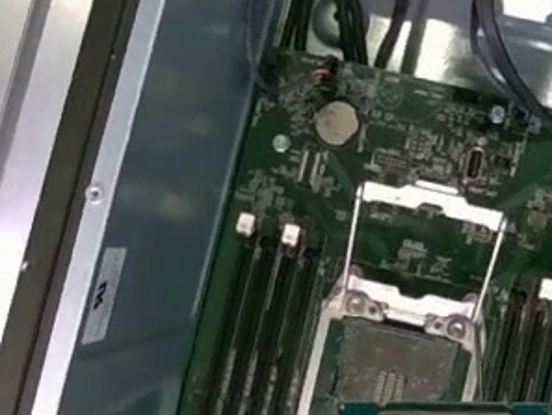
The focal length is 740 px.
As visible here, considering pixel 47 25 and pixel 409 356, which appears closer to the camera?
pixel 409 356

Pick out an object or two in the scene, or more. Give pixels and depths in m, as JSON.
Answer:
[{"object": "cpu cover", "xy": [430, 200], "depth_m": 0.288}]

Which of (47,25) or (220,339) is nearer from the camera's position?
(220,339)

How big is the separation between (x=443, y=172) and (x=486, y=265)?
0.047 metres

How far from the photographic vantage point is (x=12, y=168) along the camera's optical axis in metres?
0.392

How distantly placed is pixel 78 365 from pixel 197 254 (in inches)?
3.89

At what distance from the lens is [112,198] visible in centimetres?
20.1

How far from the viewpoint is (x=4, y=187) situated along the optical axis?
392mm

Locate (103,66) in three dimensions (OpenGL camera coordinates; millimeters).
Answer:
(-44, 37, -202)

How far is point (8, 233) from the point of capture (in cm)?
38.9

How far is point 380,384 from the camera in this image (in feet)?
1.074

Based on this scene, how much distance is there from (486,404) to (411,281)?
17.6 cm

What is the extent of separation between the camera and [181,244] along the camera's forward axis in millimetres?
302

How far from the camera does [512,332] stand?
31.7cm

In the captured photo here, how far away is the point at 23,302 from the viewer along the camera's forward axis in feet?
0.659

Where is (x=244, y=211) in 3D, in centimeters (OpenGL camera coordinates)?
(-1.4, -0.2, -34.7)

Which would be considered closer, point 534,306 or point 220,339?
point 534,306

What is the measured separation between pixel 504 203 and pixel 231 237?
4.94 inches
